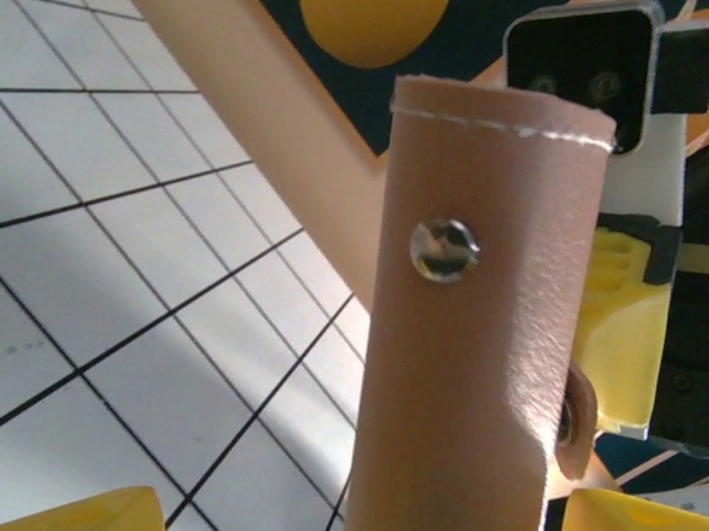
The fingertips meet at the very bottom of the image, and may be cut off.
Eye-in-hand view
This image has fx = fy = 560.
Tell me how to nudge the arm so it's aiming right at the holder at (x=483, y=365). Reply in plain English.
Go 1.6 cm right and 3.2 cm up.
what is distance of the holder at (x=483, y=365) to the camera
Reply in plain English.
The camera is 7.5 cm from the holder at (x=483, y=365).
